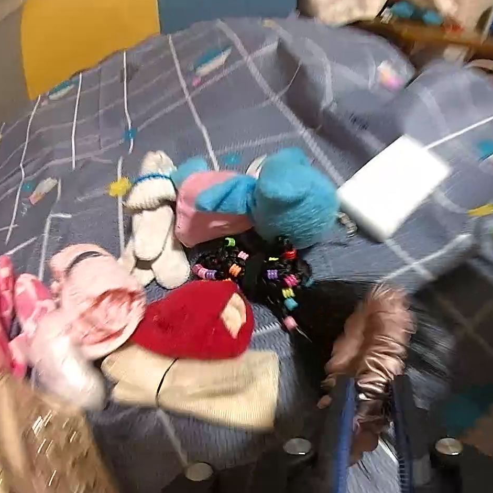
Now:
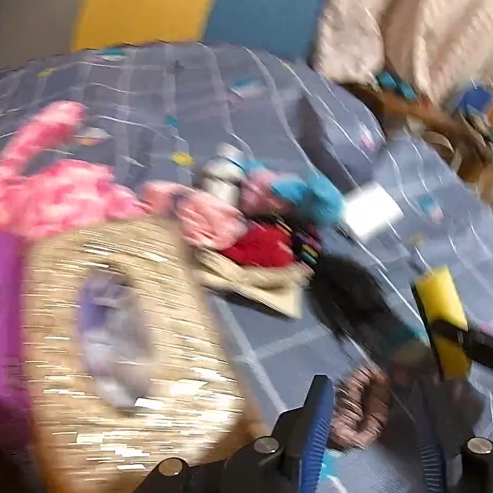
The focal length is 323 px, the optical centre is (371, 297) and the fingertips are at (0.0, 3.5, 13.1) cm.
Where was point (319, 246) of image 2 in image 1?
[297, 279]
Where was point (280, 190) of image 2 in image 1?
[222, 202]
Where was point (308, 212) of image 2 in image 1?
[270, 227]
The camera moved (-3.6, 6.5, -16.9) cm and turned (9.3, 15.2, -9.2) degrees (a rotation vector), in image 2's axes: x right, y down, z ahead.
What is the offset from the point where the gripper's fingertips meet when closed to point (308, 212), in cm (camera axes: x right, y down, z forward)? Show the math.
In image 1: (270, 227)
Lens distortion: small
With the camera's turn undone = (270, 227) rotated by (-9.3, -15.2, 9.2) degrees = (180, 251)
Parallax in x = 180 - 308 = -128 px
Pixels from centre = 180 - 371 = -191 px
Depth = (focal length × move right - pixels from centre × move ahead) / parallax = (323 × (-3.6) - (-191) × (-16.9)) / (-128) = (-1162.8 - 3227.9) / (-128) = -4390.7 / (-128) = 34.3 cm
Right of the camera ≈ -7.0 cm
Down from the camera ≈ -9.3 cm
From the fingertips = (right, down, depth) - fingertips = (-7.0, -9.3, 34.3) - (0.0, 3.5, 13.1) = (-7.0, -12.8, 21.2) cm
Is that point where the fingertips would close? no
